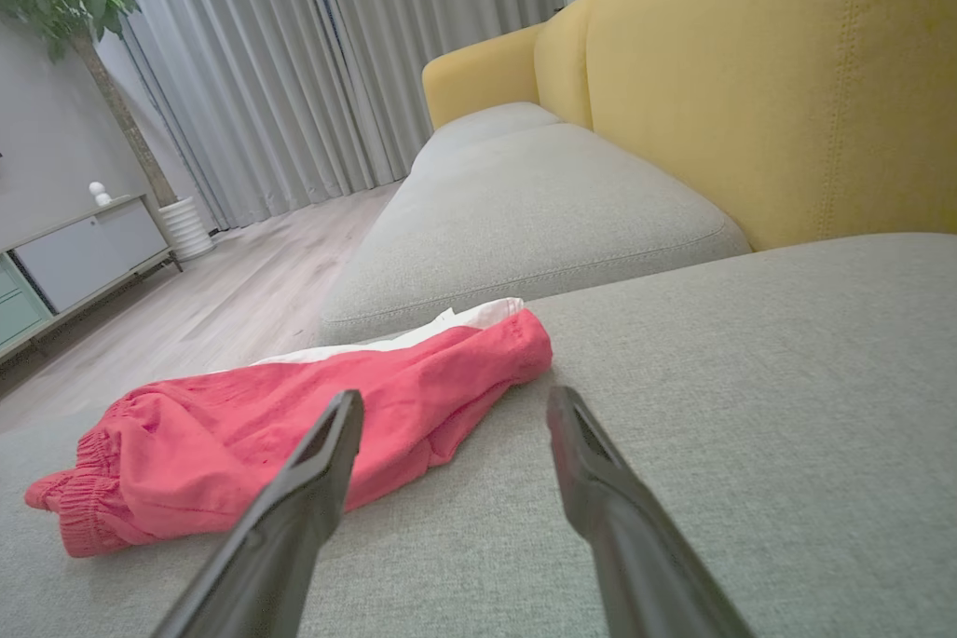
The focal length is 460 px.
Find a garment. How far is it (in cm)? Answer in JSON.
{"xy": [181, 453], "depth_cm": 24.1}
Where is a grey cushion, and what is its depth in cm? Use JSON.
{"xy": [541, 215], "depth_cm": 60.9}
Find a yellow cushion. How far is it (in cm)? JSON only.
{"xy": [562, 46], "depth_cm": 149.9}
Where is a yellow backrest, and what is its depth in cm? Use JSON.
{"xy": [840, 108], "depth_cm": 40.2}
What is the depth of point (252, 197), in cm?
359.0
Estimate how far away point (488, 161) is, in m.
1.004
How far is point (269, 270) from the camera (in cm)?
225.2
